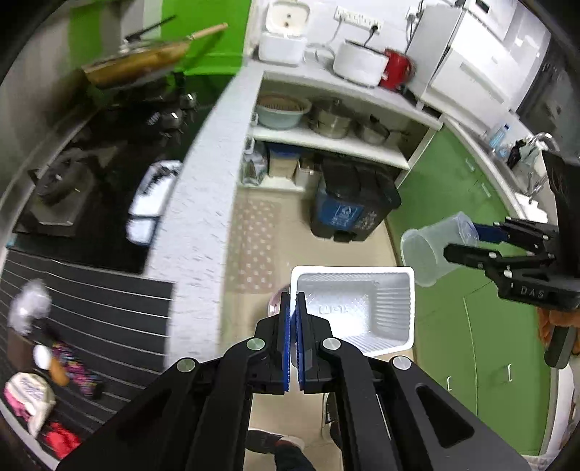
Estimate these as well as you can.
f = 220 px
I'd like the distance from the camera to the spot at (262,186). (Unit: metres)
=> 1.268
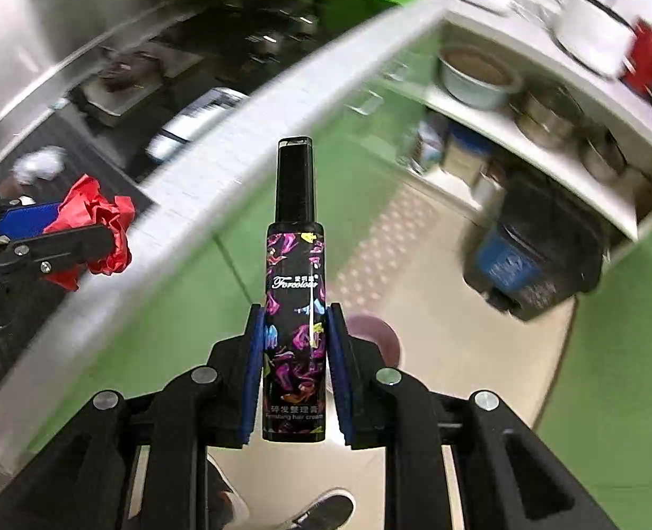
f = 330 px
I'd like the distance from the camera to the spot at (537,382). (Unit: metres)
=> 0.953
